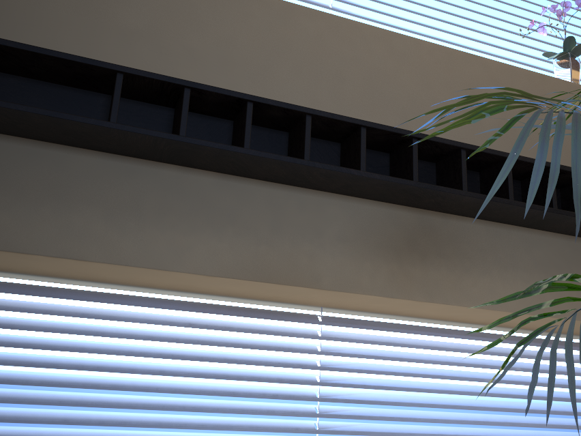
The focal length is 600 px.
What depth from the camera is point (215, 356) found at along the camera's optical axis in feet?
7.52

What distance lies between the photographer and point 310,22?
7.95 ft

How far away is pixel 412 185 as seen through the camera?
7.03 feet

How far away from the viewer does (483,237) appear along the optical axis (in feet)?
8.07

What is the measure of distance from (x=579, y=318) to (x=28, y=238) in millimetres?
2150

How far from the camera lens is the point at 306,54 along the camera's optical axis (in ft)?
7.79

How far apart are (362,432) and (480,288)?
2.43 feet

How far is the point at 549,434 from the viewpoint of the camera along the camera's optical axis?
109 inches

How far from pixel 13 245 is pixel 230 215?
0.69 metres

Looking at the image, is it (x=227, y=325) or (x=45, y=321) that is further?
(x=227, y=325)

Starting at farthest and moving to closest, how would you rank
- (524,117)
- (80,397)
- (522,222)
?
(524,117) → (522,222) → (80,397)

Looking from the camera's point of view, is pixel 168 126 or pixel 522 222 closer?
pixel 168 126

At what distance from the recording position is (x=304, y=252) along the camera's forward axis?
215cm

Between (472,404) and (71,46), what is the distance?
216 centimetres

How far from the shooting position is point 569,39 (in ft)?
9.70

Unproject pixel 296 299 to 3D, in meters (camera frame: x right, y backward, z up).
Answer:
(0.03, -2.37, -0.32)

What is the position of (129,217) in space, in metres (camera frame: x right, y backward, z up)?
(-0.52, -1.96, 0.00)

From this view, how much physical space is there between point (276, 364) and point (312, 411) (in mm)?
233

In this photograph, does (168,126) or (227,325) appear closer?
(168,126)

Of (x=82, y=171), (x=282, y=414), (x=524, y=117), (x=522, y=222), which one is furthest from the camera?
(x=524, y=117)

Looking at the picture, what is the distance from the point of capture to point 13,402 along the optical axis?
200cm

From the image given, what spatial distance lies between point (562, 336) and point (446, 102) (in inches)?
54.3

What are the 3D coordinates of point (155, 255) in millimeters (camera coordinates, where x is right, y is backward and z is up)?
(-437, -1956, -122)
